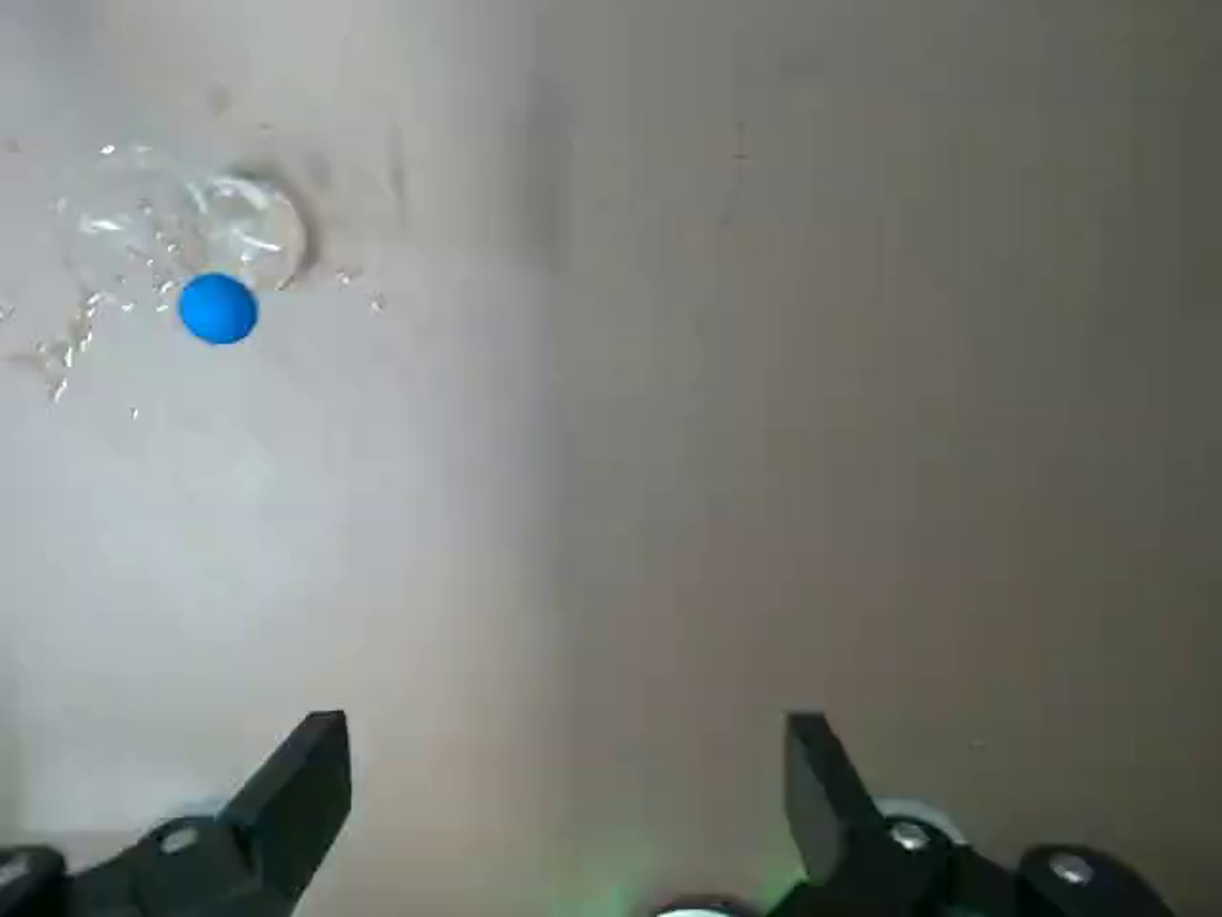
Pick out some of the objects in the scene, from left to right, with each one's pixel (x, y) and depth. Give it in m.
clear plastic cup: [136, 226], 0.537 m
blue ball: [216, 308], 0.345 m

